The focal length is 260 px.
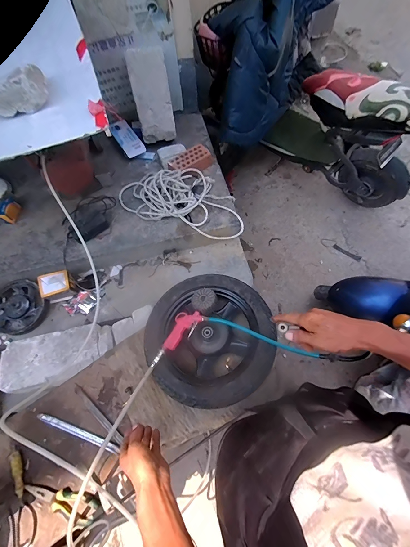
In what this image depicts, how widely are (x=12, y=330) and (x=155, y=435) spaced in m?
1.067

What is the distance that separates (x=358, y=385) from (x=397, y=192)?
1.110 metres

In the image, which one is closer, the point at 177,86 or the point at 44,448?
the point at 44,448

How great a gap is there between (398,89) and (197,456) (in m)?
1.957

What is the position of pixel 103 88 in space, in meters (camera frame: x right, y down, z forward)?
(-0.577, -1.053, 1.506)

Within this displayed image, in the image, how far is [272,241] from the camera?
173.3 centimetres

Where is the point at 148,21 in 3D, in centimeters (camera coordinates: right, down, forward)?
(-28.4, -125.4, 132.0)

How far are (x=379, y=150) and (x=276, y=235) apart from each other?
2.342 ft

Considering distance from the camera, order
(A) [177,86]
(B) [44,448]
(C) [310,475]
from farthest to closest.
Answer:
(A) [177,86]
(B) [44,448]
(C) [310,475]

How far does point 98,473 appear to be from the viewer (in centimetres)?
65.4

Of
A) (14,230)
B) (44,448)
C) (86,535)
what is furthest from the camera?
(14,230)

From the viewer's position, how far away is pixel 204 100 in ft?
7.124

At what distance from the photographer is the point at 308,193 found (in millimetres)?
1877

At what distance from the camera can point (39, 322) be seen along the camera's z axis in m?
1.303

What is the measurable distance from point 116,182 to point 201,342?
115.3 cm

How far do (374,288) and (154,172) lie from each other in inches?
49.60

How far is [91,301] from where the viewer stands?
1285mm

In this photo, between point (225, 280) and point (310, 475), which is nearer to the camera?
point (310, 475)

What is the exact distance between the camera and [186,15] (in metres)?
1.366

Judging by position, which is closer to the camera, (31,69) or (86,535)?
(31,69)

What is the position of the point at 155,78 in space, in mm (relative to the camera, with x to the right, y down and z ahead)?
(-257, -1011, 1370)

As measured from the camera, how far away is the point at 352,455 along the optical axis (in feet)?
0.973

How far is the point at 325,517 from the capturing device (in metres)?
0.241
